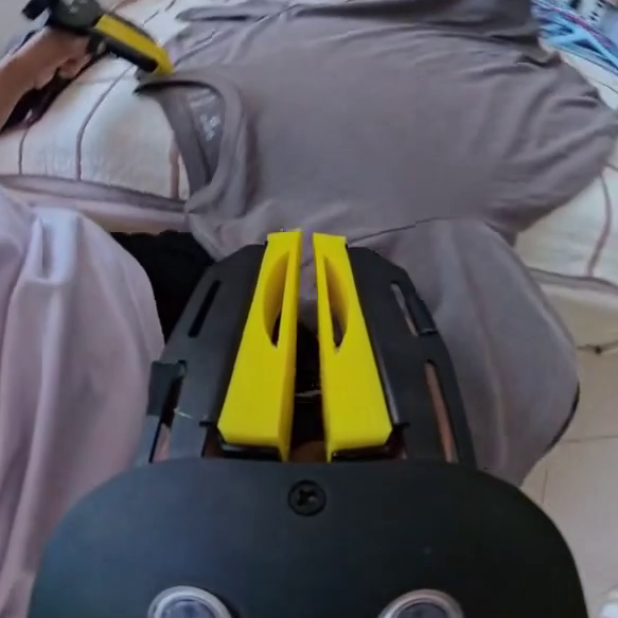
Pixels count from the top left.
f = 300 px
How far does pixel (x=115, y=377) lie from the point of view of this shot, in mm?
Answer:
~181 mm
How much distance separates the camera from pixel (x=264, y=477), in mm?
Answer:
~51 mm
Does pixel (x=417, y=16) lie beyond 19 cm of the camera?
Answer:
Yes
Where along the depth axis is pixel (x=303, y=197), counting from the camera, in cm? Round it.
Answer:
~31 cm
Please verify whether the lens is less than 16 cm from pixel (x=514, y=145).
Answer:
No
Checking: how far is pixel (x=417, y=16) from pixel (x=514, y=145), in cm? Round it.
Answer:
~42 cm
